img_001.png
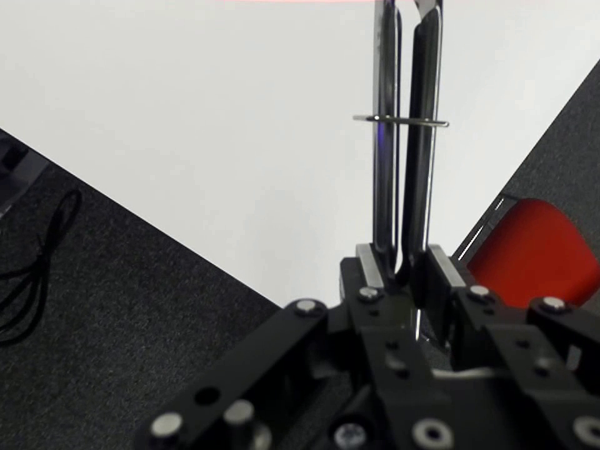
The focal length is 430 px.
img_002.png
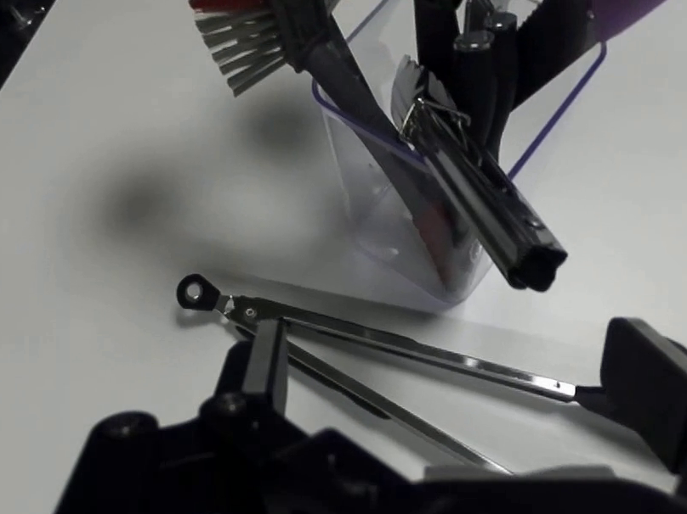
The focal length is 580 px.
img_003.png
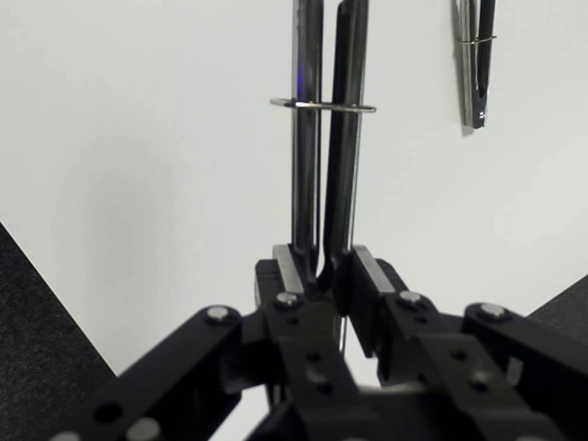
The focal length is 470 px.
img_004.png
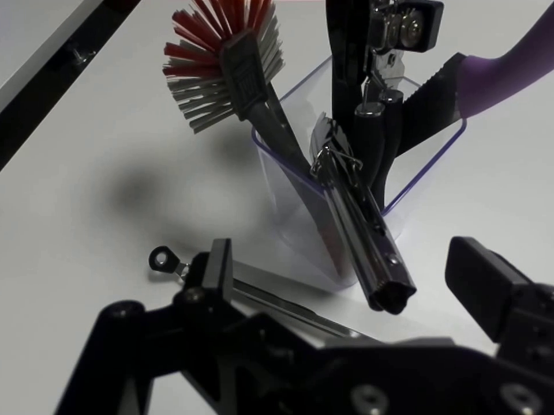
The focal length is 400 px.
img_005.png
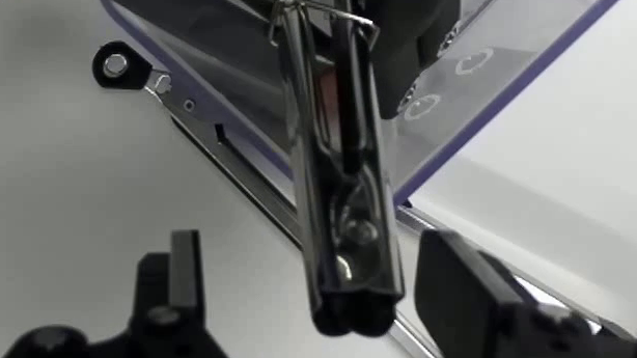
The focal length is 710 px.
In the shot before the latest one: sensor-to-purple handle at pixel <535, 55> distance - 18.1 cm
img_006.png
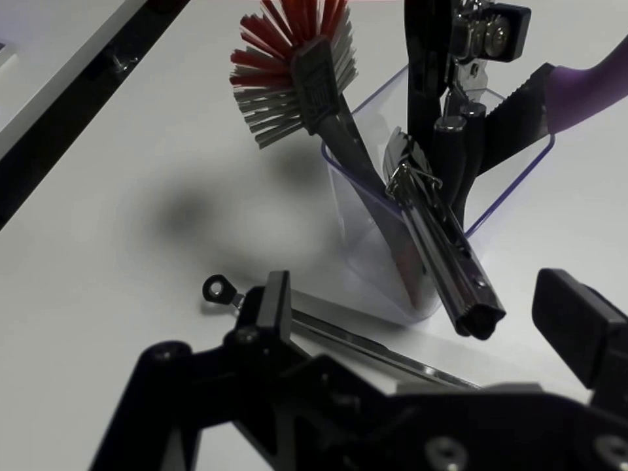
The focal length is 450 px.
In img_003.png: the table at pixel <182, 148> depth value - 39.9 cm
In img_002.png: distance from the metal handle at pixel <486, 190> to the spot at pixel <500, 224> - 1.8 cm
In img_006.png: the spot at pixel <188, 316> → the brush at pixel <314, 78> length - 26.1 cm
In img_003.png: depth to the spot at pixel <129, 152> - 38.0 cm
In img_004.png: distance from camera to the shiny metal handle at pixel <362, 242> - 17.4 cm
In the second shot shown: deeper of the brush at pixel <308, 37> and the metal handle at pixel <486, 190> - the brush
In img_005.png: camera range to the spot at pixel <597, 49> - 33.9 cm
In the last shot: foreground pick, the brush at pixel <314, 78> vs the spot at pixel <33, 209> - the brush at pixel <314, 78>
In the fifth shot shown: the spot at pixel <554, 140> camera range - 34.9 cm
